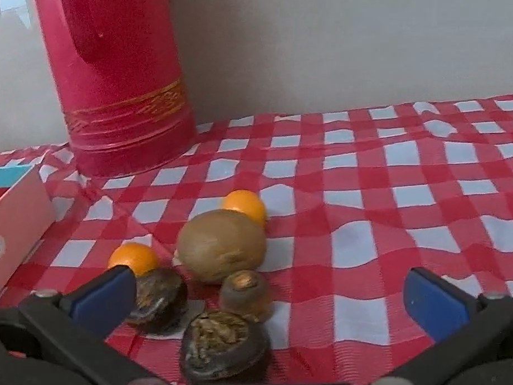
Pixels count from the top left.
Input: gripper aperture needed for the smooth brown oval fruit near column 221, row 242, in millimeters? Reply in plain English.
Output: Edge to edge, the smooth brown oval fruit near column 221, row 242 spans 54 mm.
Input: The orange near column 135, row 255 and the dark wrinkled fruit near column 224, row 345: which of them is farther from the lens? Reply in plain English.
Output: Of the orange near column 135, row 255 and the dark wrinkled fruit near column 224, row 345, the more remote from the camera is the orange.
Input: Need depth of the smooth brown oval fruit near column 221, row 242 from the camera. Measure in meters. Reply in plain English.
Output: In camera coordinates, the smooth brown oval fruit near column 221, row 242 has a depth of 0.240 m.
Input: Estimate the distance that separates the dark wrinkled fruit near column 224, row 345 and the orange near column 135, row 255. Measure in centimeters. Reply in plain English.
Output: Straight-line distance, the dark wrinkled fruit near column 224, row 345 to the orange near column 135, row 255: 10.0 cm.
